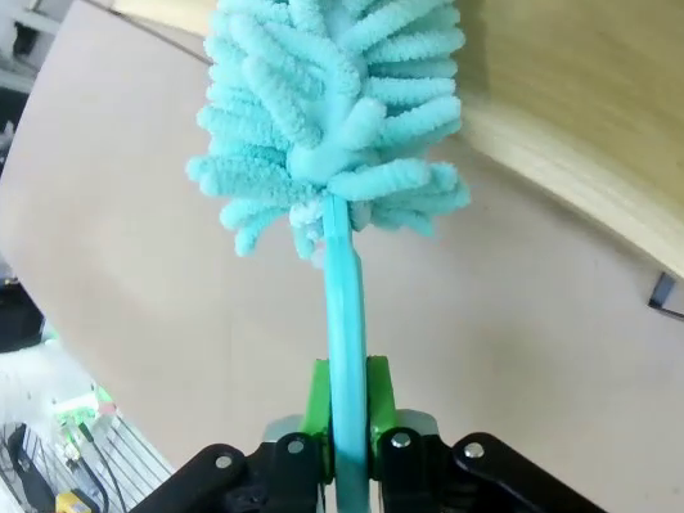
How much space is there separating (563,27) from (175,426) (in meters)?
0.452

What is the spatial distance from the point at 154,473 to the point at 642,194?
2.358ft

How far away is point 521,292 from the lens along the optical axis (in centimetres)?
30.0

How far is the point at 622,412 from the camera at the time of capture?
0.266 metres

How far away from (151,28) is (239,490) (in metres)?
0.517

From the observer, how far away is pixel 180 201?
42.2 centimetres

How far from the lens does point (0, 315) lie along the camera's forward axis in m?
1.561

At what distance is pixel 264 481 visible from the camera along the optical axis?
9.5cm

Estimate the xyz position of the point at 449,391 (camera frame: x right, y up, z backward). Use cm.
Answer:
(7.8, -9.7, -31.8)

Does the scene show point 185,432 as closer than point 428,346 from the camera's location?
No

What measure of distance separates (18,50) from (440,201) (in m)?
2.719

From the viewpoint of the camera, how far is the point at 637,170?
130mm

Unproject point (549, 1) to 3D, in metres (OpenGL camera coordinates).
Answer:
(0.078, 0.095, -0.142)

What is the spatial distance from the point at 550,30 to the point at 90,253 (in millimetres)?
501

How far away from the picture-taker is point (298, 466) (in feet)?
0.311

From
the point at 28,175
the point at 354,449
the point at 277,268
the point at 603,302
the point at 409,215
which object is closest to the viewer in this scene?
the point at 354,449

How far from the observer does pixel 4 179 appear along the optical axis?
0.575 meters

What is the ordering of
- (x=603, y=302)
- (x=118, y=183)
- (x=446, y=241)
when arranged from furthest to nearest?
(x=118, y=183)
(x=446, y=241)
(x=603, y=302)

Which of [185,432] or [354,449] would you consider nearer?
[354,449]

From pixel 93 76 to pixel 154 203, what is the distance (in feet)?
0.727

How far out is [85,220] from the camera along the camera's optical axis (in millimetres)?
483

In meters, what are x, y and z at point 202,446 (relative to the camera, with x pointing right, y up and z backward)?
(-0.134, -0.184, -0.408)

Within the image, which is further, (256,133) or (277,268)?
(277,268)
